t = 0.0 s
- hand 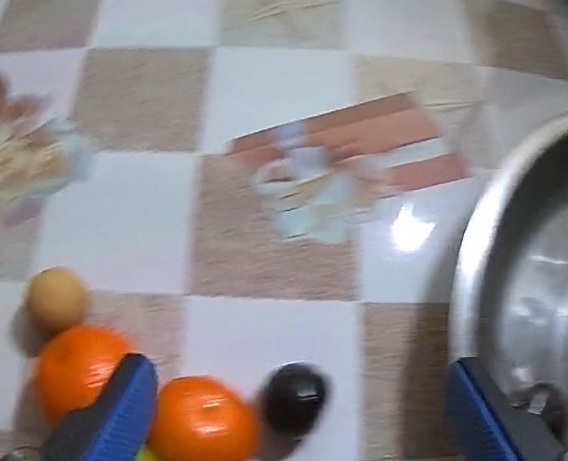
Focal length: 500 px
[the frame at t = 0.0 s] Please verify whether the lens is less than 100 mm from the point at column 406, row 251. No
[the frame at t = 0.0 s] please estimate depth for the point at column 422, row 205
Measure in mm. 204 mm
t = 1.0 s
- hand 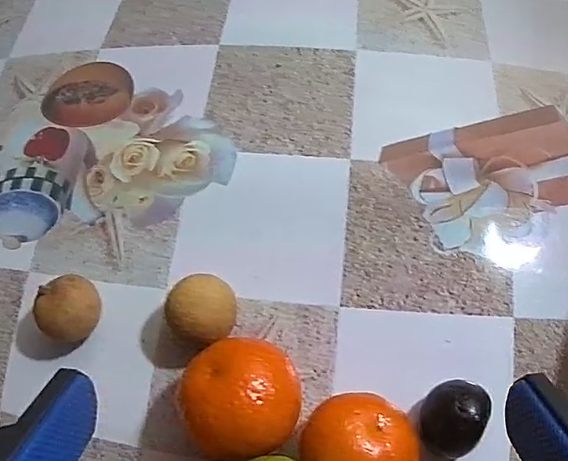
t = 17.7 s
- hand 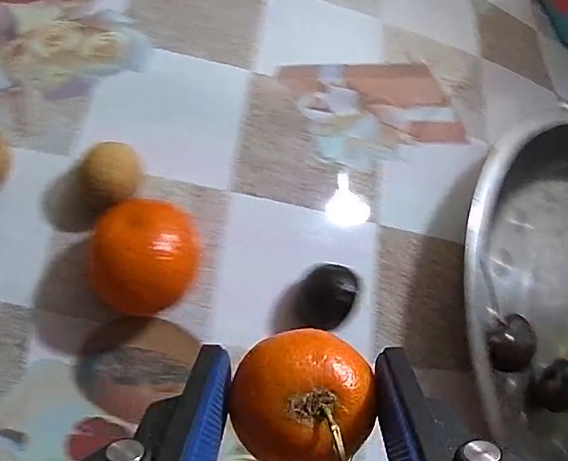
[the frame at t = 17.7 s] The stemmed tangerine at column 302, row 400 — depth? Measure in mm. 104 mm
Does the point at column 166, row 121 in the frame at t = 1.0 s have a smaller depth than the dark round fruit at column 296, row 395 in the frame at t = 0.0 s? No
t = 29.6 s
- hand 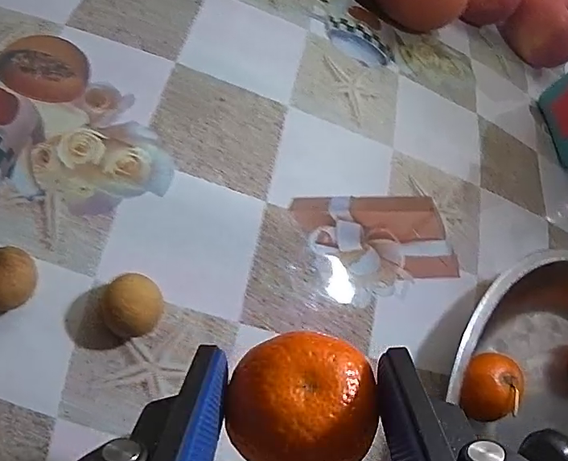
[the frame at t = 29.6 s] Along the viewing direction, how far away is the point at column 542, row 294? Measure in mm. 279 mm
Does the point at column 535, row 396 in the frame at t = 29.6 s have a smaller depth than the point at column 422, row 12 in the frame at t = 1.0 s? No
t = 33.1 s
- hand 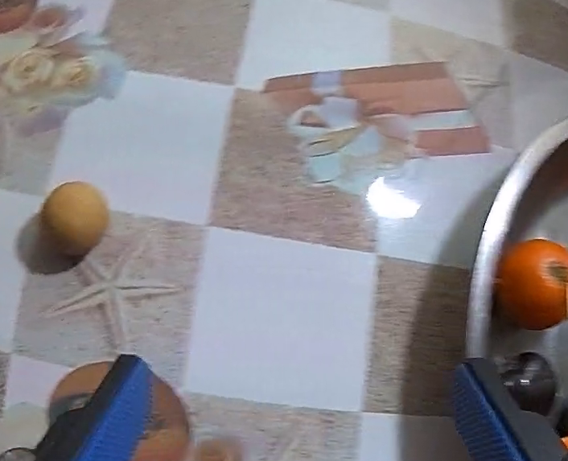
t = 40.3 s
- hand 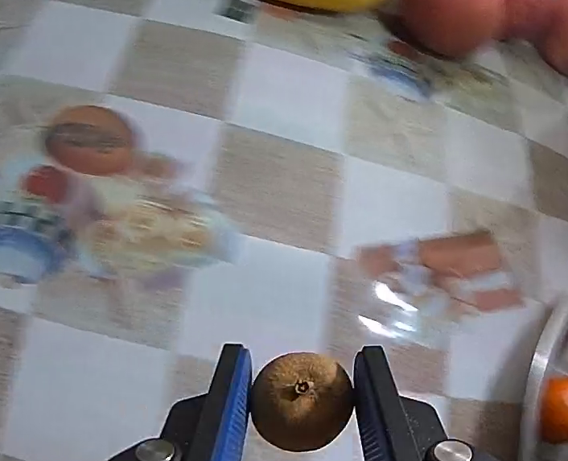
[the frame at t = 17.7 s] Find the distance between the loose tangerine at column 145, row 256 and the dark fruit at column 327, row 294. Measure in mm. 67 mm
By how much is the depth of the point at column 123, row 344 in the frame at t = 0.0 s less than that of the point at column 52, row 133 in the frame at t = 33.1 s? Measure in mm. 29 mm
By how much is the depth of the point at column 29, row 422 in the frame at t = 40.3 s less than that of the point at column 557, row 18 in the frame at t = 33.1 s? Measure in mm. 78 mm
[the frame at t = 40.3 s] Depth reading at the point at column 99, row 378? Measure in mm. 192 mm
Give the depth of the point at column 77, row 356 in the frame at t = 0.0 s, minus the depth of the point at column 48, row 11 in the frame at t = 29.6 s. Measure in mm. -86 mm
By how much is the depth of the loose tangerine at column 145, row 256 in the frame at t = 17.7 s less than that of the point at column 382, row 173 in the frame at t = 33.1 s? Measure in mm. 52 mm
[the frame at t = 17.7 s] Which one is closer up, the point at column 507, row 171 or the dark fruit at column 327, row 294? The dark fruit at column 327, row 294
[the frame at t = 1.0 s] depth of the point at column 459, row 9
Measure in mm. 230 mm
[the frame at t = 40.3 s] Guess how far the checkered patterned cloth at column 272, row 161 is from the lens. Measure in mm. 256 mm
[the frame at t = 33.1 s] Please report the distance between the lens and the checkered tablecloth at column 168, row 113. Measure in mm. 195 mm
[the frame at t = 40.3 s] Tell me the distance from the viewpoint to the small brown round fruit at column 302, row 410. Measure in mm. 107 mm
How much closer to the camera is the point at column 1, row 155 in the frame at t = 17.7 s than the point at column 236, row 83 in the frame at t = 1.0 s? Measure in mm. 63 mm
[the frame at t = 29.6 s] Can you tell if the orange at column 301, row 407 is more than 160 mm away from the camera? No
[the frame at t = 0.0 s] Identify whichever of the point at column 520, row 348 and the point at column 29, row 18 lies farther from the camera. The point at column 29, row 18
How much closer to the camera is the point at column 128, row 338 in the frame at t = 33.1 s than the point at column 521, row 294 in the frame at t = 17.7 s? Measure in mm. 62 mm
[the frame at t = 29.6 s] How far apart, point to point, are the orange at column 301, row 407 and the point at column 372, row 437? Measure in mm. 22 mm
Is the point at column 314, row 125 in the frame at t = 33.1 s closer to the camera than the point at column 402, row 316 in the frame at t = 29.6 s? Yes
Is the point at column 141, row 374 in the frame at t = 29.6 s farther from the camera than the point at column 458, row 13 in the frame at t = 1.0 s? No
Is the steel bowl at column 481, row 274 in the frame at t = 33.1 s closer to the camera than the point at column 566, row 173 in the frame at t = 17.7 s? Yes
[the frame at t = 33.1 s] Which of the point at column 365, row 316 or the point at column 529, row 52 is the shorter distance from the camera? The point at column 365, row 316
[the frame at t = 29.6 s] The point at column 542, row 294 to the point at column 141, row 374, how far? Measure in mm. 239 mm
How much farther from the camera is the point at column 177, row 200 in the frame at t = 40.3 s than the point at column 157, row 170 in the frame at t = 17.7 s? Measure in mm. 40 mm
